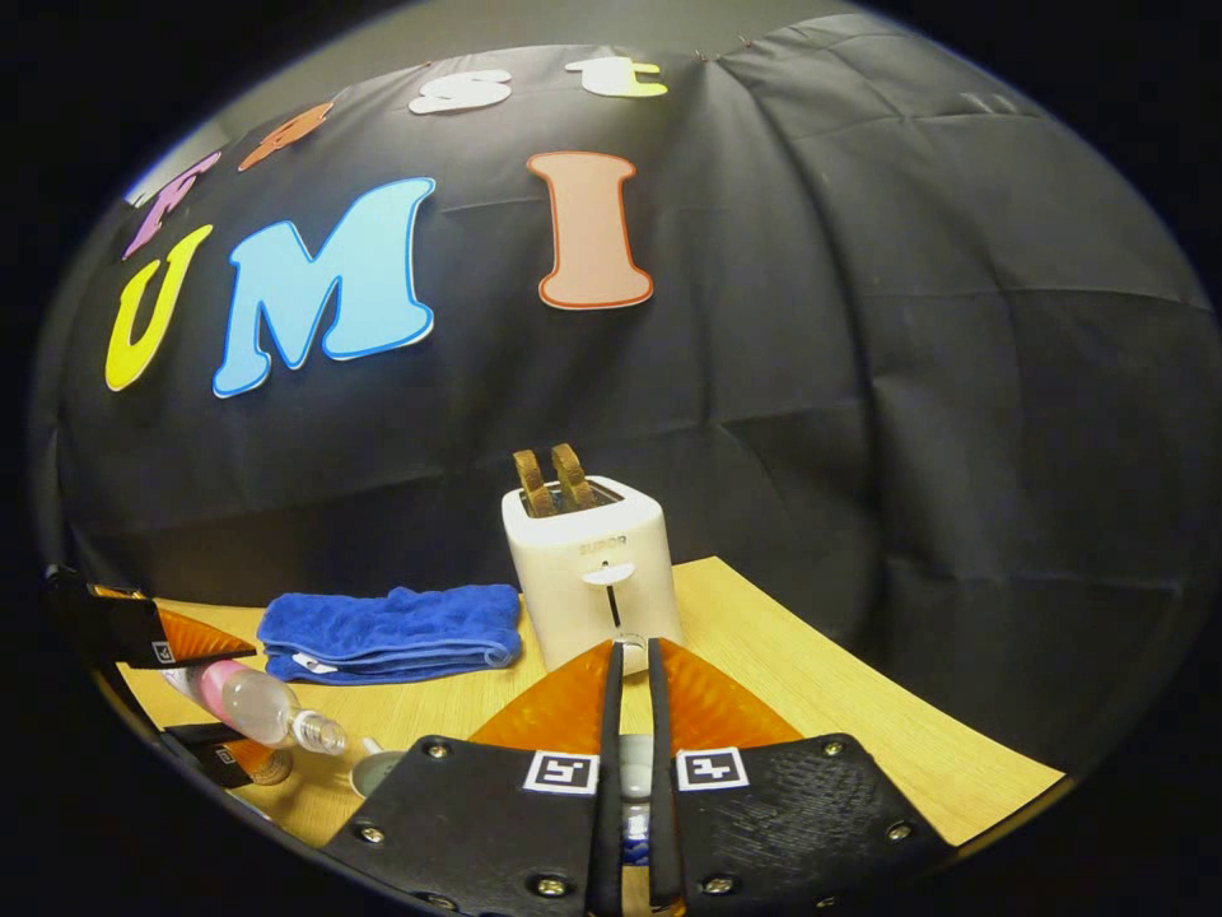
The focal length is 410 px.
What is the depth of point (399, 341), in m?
0.412
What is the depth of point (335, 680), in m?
0.277
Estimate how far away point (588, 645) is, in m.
0.297
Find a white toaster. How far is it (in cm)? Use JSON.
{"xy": [586, 552], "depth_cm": 28.5}
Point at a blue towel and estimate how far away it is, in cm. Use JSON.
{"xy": [410, 634], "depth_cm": 35.5}
